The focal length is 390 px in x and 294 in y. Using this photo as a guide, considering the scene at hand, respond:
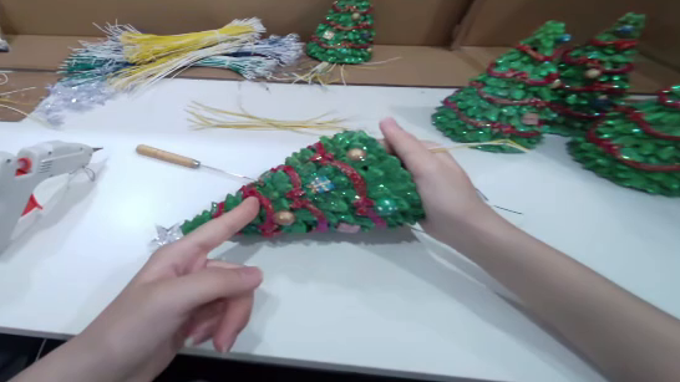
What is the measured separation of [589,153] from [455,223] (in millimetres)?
257

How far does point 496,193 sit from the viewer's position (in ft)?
1.475

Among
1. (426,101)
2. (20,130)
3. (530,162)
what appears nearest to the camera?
(20,130)

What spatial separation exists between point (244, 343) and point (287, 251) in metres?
0.085

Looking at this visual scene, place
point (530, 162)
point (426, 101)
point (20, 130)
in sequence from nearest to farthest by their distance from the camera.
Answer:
1. point (20, 130)
2. point (530, 162)
3. point (426, 101)

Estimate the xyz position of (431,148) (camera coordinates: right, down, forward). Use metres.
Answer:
(0.064, -0.043, 0.333)

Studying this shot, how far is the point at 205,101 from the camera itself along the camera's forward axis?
0.467m

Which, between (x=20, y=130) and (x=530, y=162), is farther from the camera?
(x=530, y=162)

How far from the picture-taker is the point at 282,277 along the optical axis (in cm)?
32.9

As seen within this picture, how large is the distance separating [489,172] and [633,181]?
112 millimetres

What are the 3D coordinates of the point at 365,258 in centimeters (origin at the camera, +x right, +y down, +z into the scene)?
(1.3, 6.4, 36.2)

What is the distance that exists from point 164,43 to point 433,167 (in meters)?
0.424

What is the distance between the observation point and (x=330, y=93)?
53.6cm

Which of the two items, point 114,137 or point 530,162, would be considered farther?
point 530,162

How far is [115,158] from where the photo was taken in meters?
0.364

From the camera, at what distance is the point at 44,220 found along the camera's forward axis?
0.299 m

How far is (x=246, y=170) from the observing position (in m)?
0.393

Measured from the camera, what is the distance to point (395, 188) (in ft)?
1.048

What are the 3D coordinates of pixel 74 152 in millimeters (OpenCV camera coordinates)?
(-213, -29, 288)

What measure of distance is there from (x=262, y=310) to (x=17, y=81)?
474 mm

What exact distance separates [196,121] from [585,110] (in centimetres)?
41.8

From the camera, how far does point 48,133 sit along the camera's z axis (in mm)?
369
